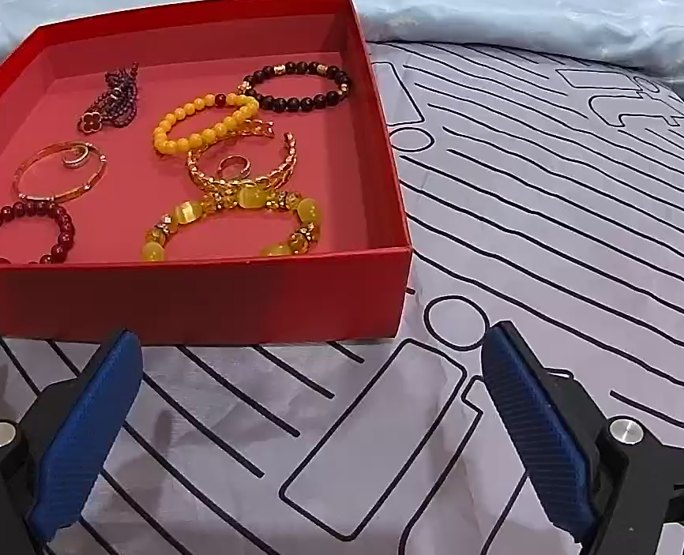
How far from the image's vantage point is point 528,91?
297mm

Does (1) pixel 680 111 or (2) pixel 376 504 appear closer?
(2) pixel 376 504

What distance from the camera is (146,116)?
27.9cm

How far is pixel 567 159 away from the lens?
25.2cm

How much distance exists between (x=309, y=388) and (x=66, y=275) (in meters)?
0.092

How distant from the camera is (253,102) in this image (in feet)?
0.868

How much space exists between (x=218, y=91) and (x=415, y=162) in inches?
5.60

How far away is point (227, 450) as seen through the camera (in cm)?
15.7

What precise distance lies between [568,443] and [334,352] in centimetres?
11.5

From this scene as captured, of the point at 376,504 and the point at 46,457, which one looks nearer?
the point at 46,457

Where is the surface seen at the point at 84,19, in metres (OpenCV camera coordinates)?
(-0.187, -0.182, 0.283)

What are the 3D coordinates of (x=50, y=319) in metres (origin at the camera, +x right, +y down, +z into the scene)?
(-0.110, 0.020, 0.164)

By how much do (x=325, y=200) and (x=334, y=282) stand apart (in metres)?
0.087

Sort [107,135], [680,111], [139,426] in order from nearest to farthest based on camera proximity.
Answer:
[139,426]
[107,135]
[680,111]

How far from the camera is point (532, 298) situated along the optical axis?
19.5cm

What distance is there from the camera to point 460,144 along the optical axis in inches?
10.17

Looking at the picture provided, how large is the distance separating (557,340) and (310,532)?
0.383 feet

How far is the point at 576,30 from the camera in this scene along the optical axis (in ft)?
1.045

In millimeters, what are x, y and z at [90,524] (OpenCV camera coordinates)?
(-82, 88, 136)

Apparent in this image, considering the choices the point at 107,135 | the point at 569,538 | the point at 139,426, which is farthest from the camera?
the point at 107,135

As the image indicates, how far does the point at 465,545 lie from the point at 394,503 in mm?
28

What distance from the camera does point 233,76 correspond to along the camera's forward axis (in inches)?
12.04

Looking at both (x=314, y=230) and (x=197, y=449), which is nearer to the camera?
(x=197, y=449)
